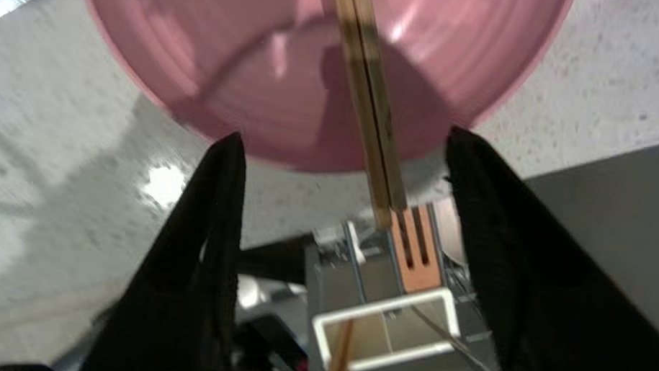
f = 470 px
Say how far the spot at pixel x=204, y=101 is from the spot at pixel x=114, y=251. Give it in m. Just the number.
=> 0.092
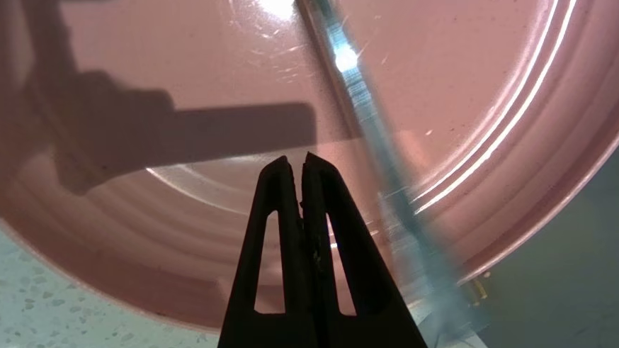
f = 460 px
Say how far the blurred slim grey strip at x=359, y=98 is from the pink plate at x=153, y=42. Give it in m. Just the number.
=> 0.066
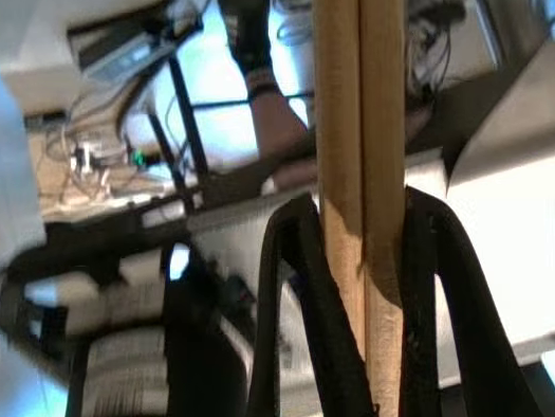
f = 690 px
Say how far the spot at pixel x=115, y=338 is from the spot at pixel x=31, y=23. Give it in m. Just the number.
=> 1.161
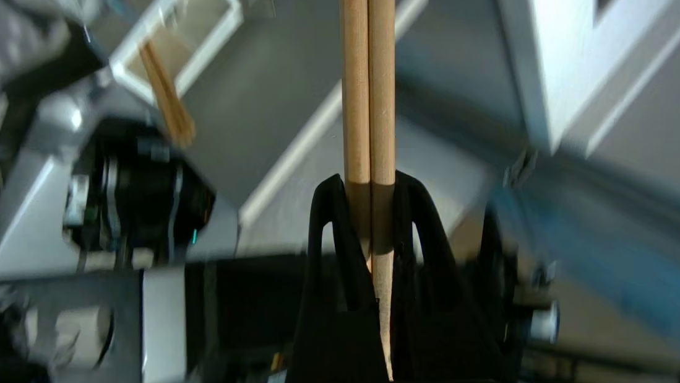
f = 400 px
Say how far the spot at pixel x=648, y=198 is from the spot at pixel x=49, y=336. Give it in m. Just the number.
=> 0.735
